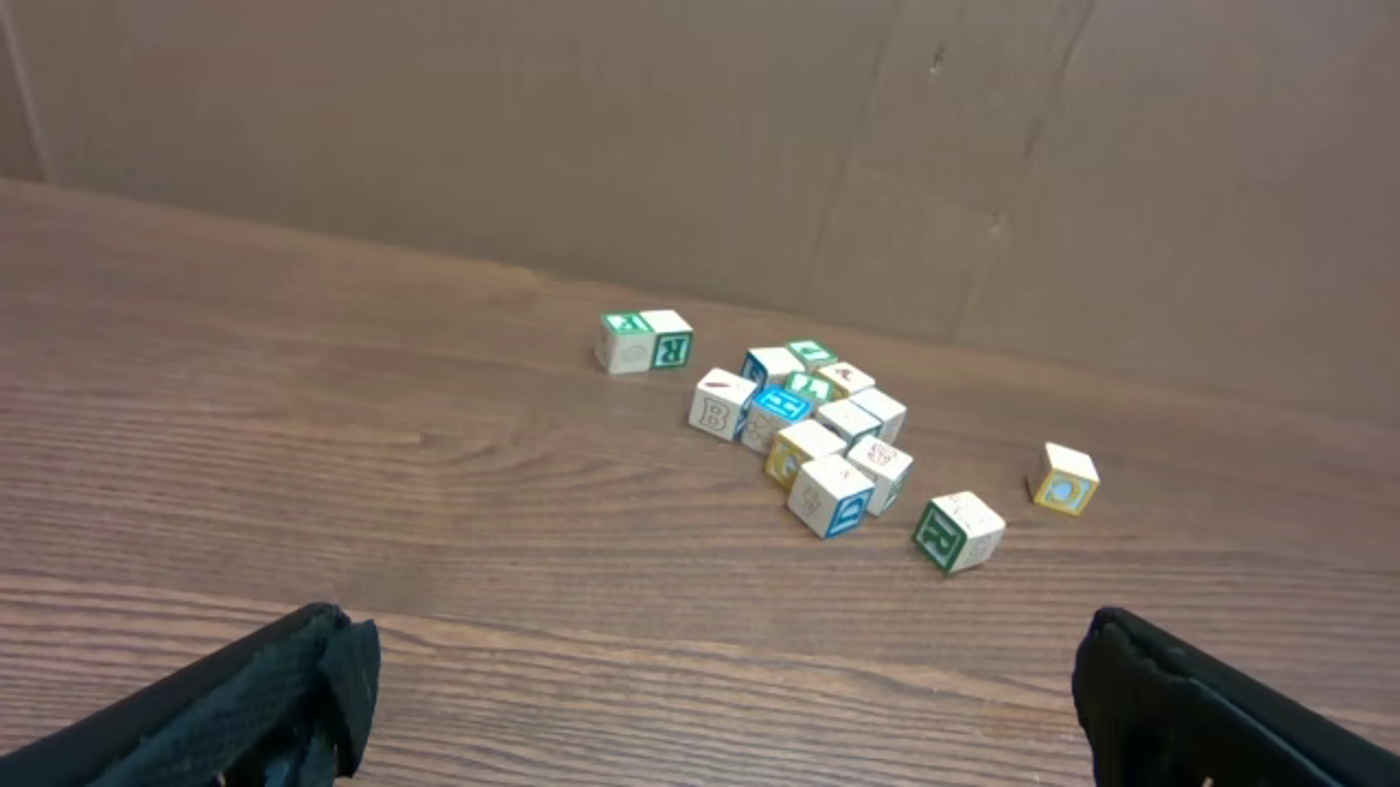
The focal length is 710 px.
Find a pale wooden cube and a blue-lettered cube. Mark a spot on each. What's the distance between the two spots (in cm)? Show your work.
Pale wooden cube: pixel (722, 390), depth ≈ 42.6 cm
Blue-lettered cube: pixel (775, 412), depth ≈ 41.6 cm
Difference across the image ≈ 3.3 cm
Depth difference = 42.6 - 41.6 = 1.0 cm
Straight-line distance = √(difference across the image² + depth difference²) = √(3.3² + 1.0²) = 3.4 cm
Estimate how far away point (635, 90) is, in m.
0.541
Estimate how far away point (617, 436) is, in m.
0.416
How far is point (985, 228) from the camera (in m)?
0.605
